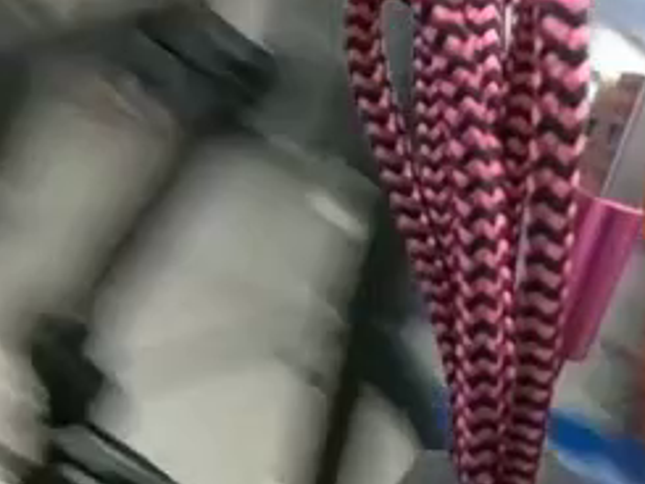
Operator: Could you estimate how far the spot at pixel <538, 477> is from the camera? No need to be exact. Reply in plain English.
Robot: 9 centimeters.
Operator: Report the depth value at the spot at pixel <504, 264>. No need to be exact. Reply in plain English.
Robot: 8 centimeters from the camera.
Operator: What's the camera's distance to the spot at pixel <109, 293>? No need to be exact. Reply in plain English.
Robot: Approximately 65 centimeters.
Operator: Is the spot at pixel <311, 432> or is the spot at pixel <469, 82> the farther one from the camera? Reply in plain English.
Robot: It's the spot at pixel <311, 432>.
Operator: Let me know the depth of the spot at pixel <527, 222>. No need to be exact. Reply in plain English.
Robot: Maybe 8 centimeters.
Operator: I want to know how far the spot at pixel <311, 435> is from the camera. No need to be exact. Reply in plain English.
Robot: The spot at pixel <311, 435> sits about 56 centimeters away.
